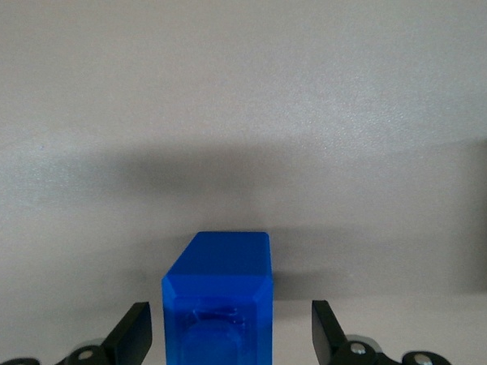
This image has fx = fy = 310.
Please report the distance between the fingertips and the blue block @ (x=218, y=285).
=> ~3.1 centimetres.
